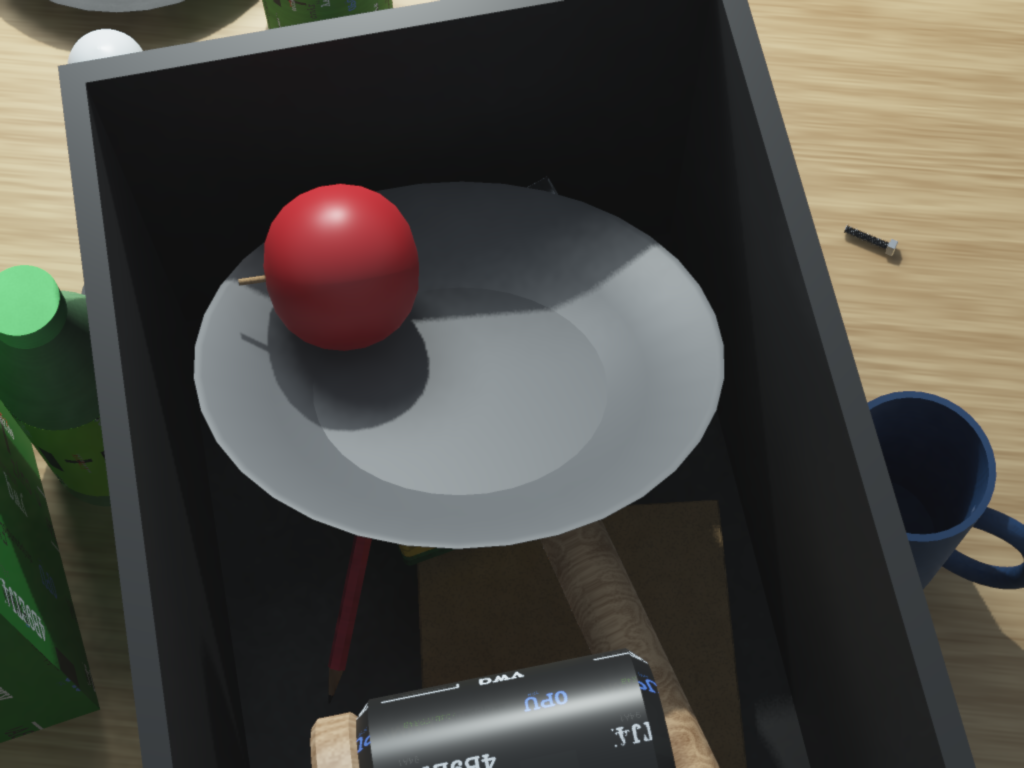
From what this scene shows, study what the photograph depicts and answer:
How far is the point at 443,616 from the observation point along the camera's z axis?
0.75m

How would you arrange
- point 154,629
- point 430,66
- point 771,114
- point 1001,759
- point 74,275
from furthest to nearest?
1. point 74,275
2. point 1001,759
3. point 430,66
4. point 771,114
5. point 154,629

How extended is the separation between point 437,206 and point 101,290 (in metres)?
0.16

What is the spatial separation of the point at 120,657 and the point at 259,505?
93 mm

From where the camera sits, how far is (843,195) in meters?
0.89

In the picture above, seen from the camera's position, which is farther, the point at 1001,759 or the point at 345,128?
the point at 1001,759

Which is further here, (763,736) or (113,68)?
(763,736)

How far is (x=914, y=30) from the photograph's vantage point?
3.050 ft

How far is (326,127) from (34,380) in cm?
15.5

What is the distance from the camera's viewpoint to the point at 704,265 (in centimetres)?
81.0

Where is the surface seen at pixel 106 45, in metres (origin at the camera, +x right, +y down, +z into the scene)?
(-0.201, -0.167, 0.882)

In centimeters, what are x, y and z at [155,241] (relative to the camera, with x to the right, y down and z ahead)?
(-15.7, -6.3, 78.6)

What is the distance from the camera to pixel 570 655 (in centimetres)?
74.0

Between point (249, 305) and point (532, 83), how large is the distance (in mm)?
148

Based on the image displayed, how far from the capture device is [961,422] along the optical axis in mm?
741

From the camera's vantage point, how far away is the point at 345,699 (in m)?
0.80

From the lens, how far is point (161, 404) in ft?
2.33
